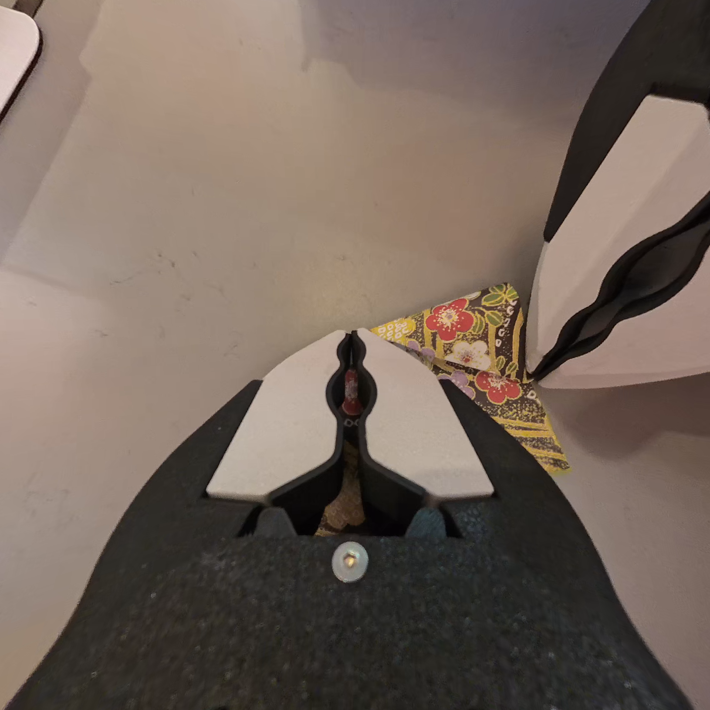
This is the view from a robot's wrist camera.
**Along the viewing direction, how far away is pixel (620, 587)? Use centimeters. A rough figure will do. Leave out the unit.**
12

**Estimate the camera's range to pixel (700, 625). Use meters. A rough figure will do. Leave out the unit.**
0.11

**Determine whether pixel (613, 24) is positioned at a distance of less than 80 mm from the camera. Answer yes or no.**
no

